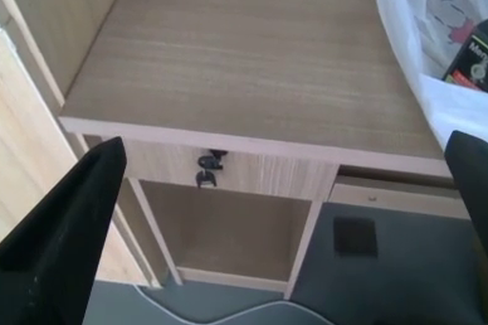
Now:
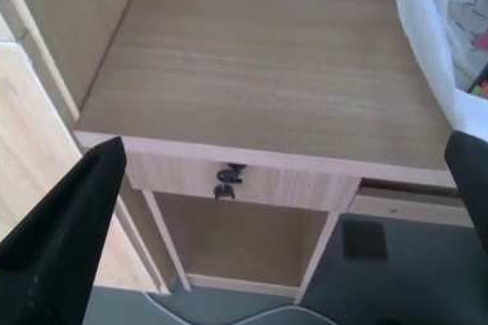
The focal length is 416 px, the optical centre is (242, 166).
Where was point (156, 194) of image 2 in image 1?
[142, 183]
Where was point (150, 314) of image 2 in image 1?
[142, 309]
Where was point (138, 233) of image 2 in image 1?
[127, 224]
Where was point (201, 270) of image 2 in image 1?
[192, 263]
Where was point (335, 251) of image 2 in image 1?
[326, 246]
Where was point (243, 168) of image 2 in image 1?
[224, 154]
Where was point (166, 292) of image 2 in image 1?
[157, 286]
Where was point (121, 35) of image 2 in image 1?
[108, 27]
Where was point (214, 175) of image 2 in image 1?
[195, 161]
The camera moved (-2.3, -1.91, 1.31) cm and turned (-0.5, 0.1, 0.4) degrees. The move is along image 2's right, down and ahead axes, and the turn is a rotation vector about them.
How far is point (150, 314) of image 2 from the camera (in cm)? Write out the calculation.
Same point in image 1: (142, 309)
Lens distortion: small
With the camera's turn undone = (142, 309) rotated by (0.5, -0.1, -0.4) degrees = (143, 306)
Parallax in y = 306 - 314 = -8 px, too small to triangulate
Depth ≈ 101.2 cm
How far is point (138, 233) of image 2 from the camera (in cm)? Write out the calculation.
Same point in image 1: (127, 224)
Lens distortion: small
With the camera's turn undone = (127, 224) rotated by (0.5, -0.1, -0.4) degrees = (127, 221)
Parallax in y = 221 - 233 = -12 px
Pixels from centre = 221 - 166 = 55 px
Depth = (focal length · move down - pixels from centre · move ahead) / parallax = (416 · (-1.91) - 55 · 1.31) / (-12) = (-794.56 - 72.05) / (-12) = -866.61 / (-12) = 72.2 cm
